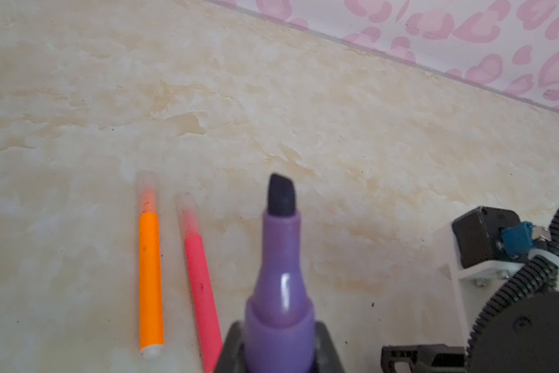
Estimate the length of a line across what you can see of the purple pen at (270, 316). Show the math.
Actual size ~ 1.3 cm
Opposite edges: (245, 316), (314, 316)
Size in pixels = 314 - 245 = 69 px
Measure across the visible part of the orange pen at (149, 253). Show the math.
Actual size ~ 14.1 cm
Opposite edges: (148, 172), (152, 357)
Size in pixels = sqrt((152 - 148)**2 + (357 - 172)**2) = 185 px
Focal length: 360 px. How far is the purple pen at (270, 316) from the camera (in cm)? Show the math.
Distance from the camera = focal length * actual size / size in pixels = 360 * 1.3 / 69 = 6.8 cm
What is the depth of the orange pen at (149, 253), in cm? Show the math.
Distance from the camera = focal length * actual size / size in pixels = 360 * 14.1 / 185 = 27.4 cm
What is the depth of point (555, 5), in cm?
54.1
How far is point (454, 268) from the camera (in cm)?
21.8
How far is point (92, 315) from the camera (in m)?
0.254
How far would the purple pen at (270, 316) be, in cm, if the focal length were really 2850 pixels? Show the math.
Distance from the camera = focal length * actual size / size in pixels = 2850 * 1.3 / 69 = 53.7 cm
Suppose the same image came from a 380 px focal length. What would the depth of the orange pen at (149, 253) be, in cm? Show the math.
Distance from the camera = focal length * actual size / size in pixels = 380 * 14.1 / 185 = 29.0 cm
